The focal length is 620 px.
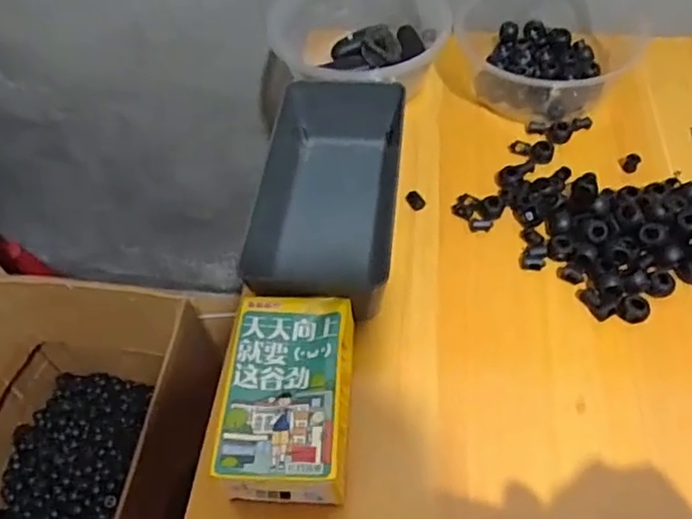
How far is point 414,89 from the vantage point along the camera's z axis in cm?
51.7

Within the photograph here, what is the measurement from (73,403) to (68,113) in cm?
40.9

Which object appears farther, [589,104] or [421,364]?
[589,104]

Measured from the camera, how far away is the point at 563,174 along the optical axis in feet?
1.489

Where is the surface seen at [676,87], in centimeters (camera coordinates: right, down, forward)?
(27.6, -14.4, 51.5)

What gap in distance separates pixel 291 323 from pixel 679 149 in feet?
1.079

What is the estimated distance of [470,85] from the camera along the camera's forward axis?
1.728 feet

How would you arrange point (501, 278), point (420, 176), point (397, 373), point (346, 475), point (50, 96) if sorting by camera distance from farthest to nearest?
point (50, 96) → point (420, 176) → point (501, 278) → point (397, 373) → point (346, 475)

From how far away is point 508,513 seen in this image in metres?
0.322

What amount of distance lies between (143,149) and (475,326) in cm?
56.9

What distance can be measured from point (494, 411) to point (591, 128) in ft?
0.833

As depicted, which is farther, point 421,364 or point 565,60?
point 565,60

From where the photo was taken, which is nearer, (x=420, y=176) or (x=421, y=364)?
(x=421, y=364)

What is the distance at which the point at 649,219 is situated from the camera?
40.0cm

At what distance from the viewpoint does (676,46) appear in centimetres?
55.4

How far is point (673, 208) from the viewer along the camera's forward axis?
40.5cm

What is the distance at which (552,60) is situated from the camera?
0.525 metres

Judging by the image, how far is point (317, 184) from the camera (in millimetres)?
483

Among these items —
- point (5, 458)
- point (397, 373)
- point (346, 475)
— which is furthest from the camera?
point (5, 458)

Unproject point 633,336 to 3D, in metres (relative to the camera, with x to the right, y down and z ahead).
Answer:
(0.175, 0.047, 0.376)

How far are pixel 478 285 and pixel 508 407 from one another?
8.5 cm

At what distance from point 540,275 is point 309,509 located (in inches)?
8.19

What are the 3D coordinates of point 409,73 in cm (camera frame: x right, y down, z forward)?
(5.3, -15.5, 51.4)
